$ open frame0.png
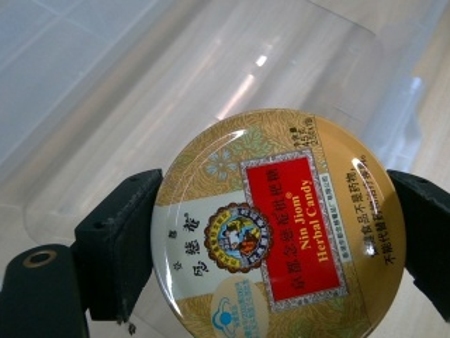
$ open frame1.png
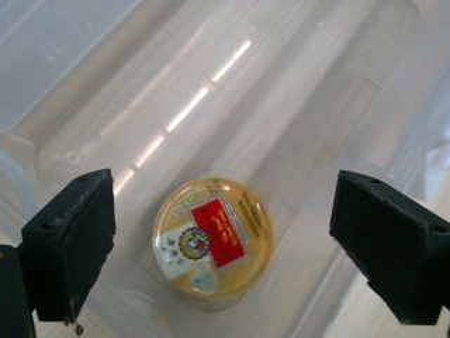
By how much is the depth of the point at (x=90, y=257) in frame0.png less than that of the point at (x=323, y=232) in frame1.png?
146 mm
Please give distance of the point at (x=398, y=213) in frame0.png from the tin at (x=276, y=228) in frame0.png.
approximately 33 mm
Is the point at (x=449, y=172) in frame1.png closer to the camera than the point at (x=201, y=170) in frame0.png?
no
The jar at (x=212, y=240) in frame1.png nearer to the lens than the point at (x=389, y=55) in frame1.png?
yes
